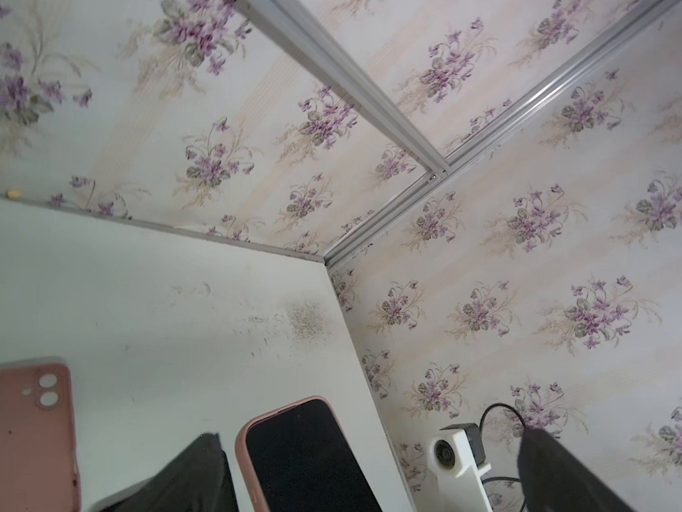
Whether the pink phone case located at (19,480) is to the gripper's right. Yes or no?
no

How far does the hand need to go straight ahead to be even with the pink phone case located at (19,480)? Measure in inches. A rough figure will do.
5

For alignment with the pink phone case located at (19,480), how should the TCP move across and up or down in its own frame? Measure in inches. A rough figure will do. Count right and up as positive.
(-13, -8)

